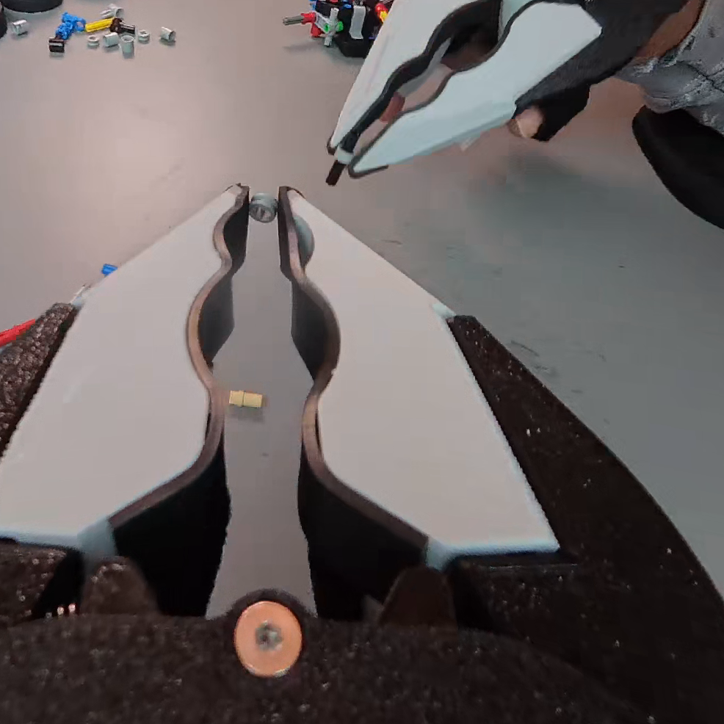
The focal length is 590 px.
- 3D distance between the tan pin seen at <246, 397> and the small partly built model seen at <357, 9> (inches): 11
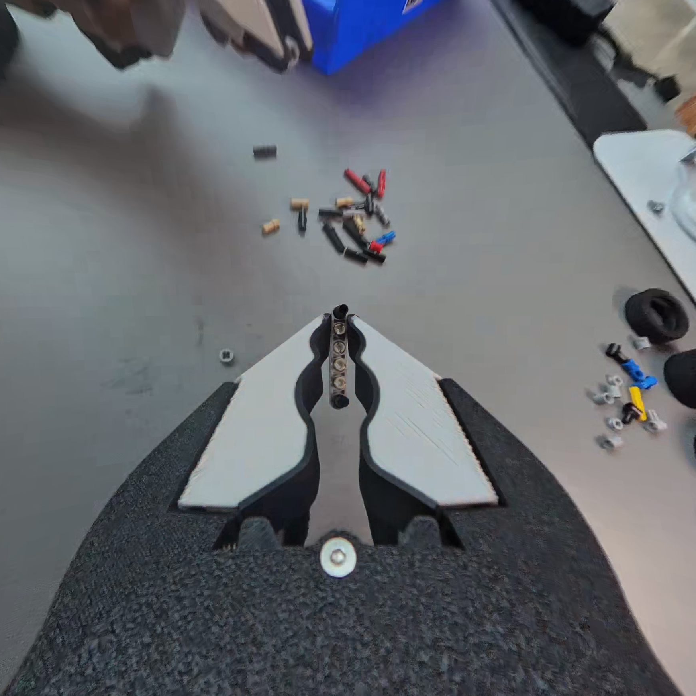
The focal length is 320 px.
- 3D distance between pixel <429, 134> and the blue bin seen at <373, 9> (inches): 4
